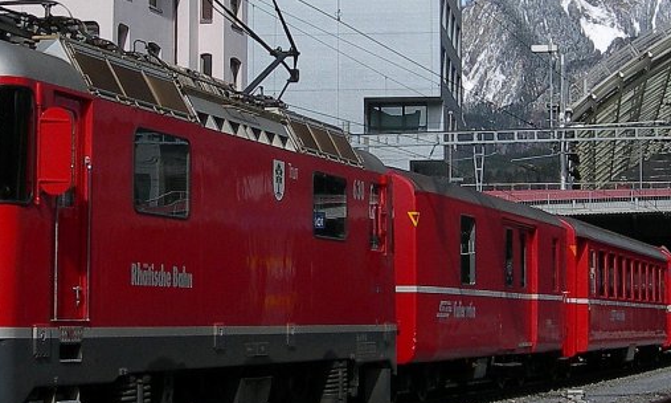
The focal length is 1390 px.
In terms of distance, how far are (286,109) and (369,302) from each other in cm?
249

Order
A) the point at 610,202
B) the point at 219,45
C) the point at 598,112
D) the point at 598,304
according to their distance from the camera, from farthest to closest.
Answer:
the point at 598,112, the point at 610,202, the point at 219,45, the point at 598,304

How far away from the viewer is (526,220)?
22859 millimetres

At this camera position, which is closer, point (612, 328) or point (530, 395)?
point (530, 395)

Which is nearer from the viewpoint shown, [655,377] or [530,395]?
[530,395]

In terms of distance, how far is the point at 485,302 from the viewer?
66.5ft

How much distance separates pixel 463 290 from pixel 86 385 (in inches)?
374

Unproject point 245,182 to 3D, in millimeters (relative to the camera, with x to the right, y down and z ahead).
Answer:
(-858, -183, 13187)

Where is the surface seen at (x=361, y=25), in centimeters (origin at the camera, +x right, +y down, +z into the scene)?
(132, -882, 6996)

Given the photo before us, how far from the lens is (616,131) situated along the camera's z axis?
61.4 metres

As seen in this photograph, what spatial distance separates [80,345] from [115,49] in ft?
9.63

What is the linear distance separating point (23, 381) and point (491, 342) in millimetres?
11945

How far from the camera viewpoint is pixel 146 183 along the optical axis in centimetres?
1135

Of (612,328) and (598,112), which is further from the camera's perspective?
(598,112)

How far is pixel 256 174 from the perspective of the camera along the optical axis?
1341 centimetres

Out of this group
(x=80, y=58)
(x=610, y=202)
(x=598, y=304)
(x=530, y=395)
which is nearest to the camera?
(x=80, y=58)

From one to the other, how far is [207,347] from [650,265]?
76.4 feet

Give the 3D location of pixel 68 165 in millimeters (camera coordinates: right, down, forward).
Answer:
(-1909, -260, 9829)

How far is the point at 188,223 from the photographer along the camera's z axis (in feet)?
39.6

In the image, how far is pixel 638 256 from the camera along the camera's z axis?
32247 mm

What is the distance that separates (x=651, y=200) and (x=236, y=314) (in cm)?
4493

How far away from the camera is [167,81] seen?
12.3m

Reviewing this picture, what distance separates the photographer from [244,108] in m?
13.9
